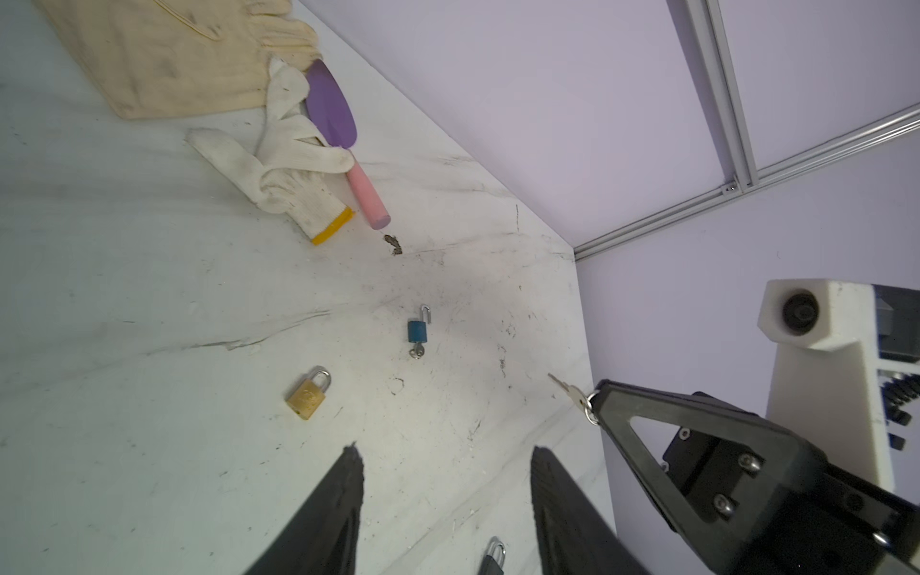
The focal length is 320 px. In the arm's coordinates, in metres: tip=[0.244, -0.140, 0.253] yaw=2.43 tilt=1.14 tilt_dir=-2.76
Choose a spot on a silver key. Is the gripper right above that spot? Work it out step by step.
Silver key: pixel (582, 402)
Spot straight below the gripper: (223, 466)
Gap right in the picture ≈ 0.096 m
Gap up in the picture ≈ 0.027 m
Picture right, in the arm's axes = (cos(yaw), sin(yaw)) = (cos(2.43), sin(2.43)) = (-0.757, 0.653)
Picture up, in the arm's axes = (-sin(yaw), cos(yaw)) = (-0.653, -0.757)
Move = gap right × picture right + gap up × picture up = 0.096 × (-0.757, 0.653) + 0.027 × (-0.653, -0.757) = (-0.090, 0.042) m
New position = tip + move = (0.244, -0.140) + (-0.090, 0.042) = (0.154, -0.098) m
Length of the move = √((-0.090)² + 0.042²) = 0.099 m
Lined up (within 0.02 m)? 0.099 ≥ 0.02, so no
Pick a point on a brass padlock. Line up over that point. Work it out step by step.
Brass padlock: pixel (304, 400)
Spot straight below the gripper: (223, 466)
Gap right in the picture ≈ 0.048 m
Gap up in the picture ≈ 0.049 m
Picture right, in the arm's axes = (cos(yaw), sin(yaw)) = (cos(2.43), sin(2.43)) = (-0.757, 0.653)
Picture up, in the arm's axes = (-sin(yaw), cos(yaw)) = (-0.653, -0.757)
Move = gap right × picture right + gap up × picture up = 0.048 × (-0.757, 0.653) + 0.049 × (-0.653, -0.757) = (-0.068, -0.006) m
New position = tip + move = (0.244, -0.140) + (-0.068, -0.006) = (0.176, -0.146) m
Length of the move = √((-0.068)² + (-0.006)²) = 0.068 m
Lined up to begin with (within 0.02 m)? 0.068 ≥ 0.02, so no
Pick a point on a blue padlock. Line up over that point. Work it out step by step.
Blue padlock: pixel (417, 324)
Spot straight below the gripper: (223, 466)
Gap right in the picture ≈ 0.170 m
Gap up in the picture ≈ 0.146 m
Picture right, in the arm's axes = (cos(yaw), sin(yaw)) = (cos(2.43), sin(2.43)) = (-0.757, 0.653)
Picture up, in the arm's axes = (-sin(yaw), cos(yaw)) = (-0.653, -0.757)
Move = gap right × picture right + gap up × picture up = 0.170 × (-0.757, 0.653) + 0.146 × (-0.653, -0.757) = (-0.224, 0.000) m
New position = tip + move = (0.244, -0.140) + (-0.224, 0.000) = (0.020, -0.140) m
Length of the move = √((-0.224)² + 0.000²) = 0.224 m
Lined up to begin with (within 0.02 m)? 0.224 ≥ 0.02, so no
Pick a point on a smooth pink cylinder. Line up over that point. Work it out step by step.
Smooth pink cylinder: pixel (372, 206)
Spot straight below the gripper: (223, 466)
Gap right in the picture ≈ 0.075 m
Gap up in the picture ≈ 0.254 m
Picture right, in the arm's axes = (cos(yaw), sin(yaw)) = (cos(2.43), sin(2.43)) = (-0.757, 0.653)
Picture up, in the arm's axes = (-sin(yaw), cos(yaw)) = (-0.653, -0.757)
Move = gap right × picture right + gap up × picture up = 0.075 × (-0.757, 0.653) + 0.254 × (-0.653, -0.757) = (-0.223, -0.143) m
New position = tip + move = (0.244, -0.140) + (-0.223, -0.143) = (0.021, -0.283) m
Length of the move = √((-0.223)² + (-0.143)²) = 0.265 m
Lined up to begin with (within 0.02 m)? 0.265 ≥ 0.02, so no
